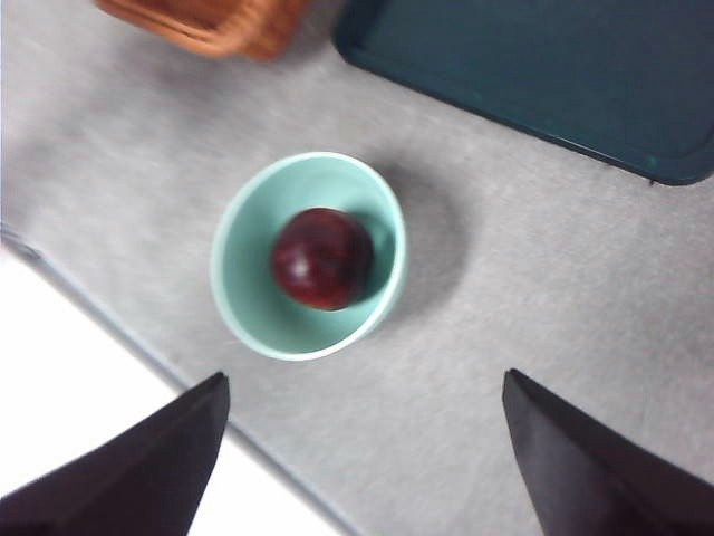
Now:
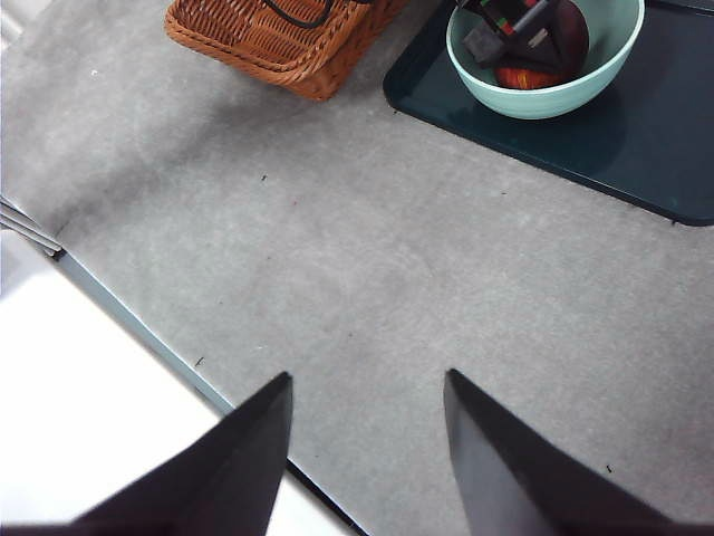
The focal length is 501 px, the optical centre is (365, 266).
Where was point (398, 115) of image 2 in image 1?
[354, 72]
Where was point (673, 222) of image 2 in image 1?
[650, 182]
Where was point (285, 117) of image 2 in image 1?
[232, 82]
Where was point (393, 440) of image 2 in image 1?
[367, 431]
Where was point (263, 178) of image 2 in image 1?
[217, 155]
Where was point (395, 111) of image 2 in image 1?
[350, 67]
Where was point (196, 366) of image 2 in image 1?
[175, 364]
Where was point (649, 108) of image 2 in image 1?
[627, 47]
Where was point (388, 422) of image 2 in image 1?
[361, 413]
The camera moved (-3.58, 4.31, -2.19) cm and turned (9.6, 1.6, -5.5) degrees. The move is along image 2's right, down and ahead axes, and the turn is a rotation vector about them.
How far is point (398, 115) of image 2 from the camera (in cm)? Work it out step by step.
In image 1: (354, 72)
Lens distortion: small
Corrected for the turn = (354, 72) rotated by (-9.6, -1.6, 5.5) degrees = (355, 162)
Parallax in y = 162 − 115 = 47 px
Pixels from centre = 162 − 266 = -104 px
Depth = (focal length × move down − pixels from centre × move ahead) / parallax = (501 × 4.31 − (-104) × (-2.19)) / 47 = (2159.31 − 227.76) / 47 = 1931.55 / 47 = 41.1 cm
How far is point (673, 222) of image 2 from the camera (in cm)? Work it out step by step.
In image 1: (650, 182)
Lens distortion: small
Corrected for the turn = (650, 182) rotated by (-9.6, -1.6, 5.5) degrees = (632, 293)
Parallax in y = 293 − 222 = 71 px
Pixels from centre = 293 − 266 = 27 px
Depth = (focal length × move down − pixels from centre × move ahead) / parallax = (501 × 4.31 − 27 × (-2.19)) / 71 = (2159.31 − (-59.13)) / 71 = 2218.44 / 71 = 31.2 cm
